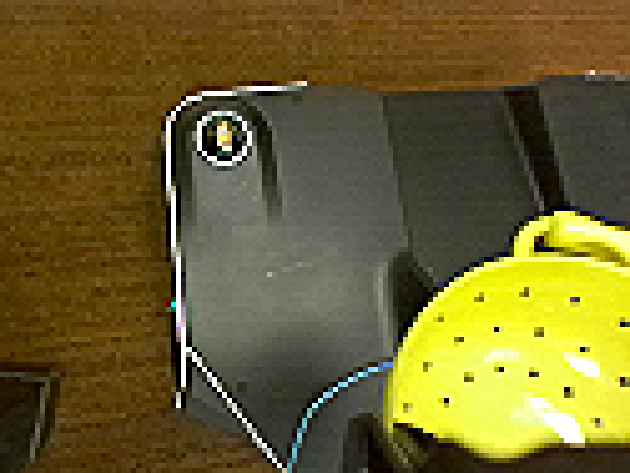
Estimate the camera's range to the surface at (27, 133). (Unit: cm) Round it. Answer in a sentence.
The surface at (27, 133) is at a depth of 65 centimeters.
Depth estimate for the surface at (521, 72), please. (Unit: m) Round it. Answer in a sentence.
Relative to the camera, the surface at (521, 72) sits at a depth of 0.85 meters.
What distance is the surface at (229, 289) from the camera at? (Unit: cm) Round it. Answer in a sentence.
The z-distance from the camera to the surface at (229, 289) is 42 centimeters.
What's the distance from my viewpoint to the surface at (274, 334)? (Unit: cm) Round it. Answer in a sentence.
The surface at (274, 334) lies at roughly 42 centimeters from the camera.
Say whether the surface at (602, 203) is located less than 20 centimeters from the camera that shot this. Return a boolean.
false
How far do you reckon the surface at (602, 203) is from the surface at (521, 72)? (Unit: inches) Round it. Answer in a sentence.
As the crow flies, the surface at (602, 203) to the surface at (521, 72) is 17 inches.
